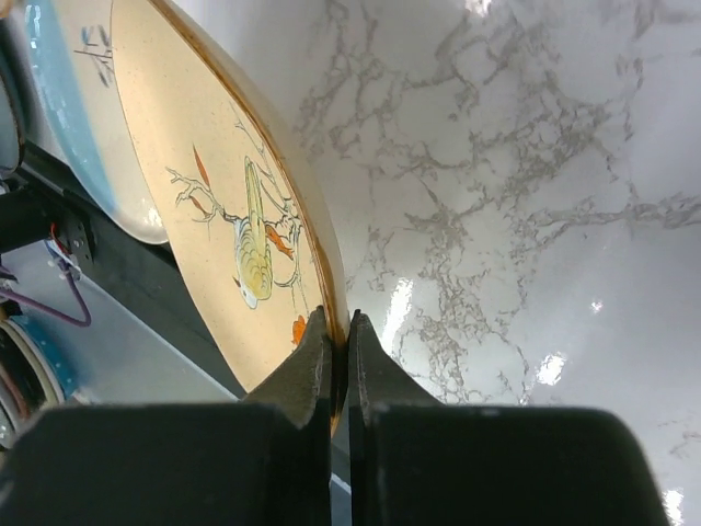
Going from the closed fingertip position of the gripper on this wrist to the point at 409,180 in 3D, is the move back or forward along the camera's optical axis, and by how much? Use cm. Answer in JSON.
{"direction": "forward", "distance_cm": 6.5}

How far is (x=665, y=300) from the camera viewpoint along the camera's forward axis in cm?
16.9

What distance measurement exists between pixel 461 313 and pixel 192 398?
0.386 meters

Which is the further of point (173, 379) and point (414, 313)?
point (173, 379)

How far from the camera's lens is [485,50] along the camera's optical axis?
0.169 metres

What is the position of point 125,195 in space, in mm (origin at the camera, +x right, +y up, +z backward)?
(-202, 62, -385)

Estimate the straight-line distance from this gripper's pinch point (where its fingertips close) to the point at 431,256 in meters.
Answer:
0.092

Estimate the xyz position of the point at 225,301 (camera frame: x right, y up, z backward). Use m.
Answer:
(-0.070, -0.022, -0.244)

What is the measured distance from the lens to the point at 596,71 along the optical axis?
15.1 centimetres

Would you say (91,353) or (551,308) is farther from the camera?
(91,353)

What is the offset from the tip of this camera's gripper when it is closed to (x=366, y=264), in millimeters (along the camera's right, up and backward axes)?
(12, 20, -106)

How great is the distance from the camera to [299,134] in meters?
0.242

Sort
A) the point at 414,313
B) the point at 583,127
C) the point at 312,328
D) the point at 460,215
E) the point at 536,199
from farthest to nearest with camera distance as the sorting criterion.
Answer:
the point at 414,313 > the point at 460,215 > the point at 536,199 > the point at 583,127 > the point at 312,328

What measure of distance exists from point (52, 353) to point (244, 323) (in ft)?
2.417

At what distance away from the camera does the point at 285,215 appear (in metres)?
0.152

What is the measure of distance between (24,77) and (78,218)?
141 millimetres

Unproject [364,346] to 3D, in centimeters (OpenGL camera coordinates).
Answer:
(0.4, -2.1, -10.9)

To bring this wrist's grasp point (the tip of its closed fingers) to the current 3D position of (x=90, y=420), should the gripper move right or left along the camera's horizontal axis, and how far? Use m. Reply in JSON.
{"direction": "left", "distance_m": 0.019}

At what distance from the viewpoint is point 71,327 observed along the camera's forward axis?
0.678m

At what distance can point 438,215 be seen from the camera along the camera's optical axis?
8.36 inches

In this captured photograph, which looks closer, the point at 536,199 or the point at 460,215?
the point at 536,199

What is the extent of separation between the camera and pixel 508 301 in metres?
0.210

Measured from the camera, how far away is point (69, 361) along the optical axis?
778 millimetres

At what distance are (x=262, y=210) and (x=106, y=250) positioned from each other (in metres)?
0.377

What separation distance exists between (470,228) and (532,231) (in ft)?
0.094

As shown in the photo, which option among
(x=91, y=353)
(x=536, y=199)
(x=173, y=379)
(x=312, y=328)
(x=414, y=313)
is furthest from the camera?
(x=91, y=353)

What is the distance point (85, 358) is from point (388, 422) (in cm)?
81.8
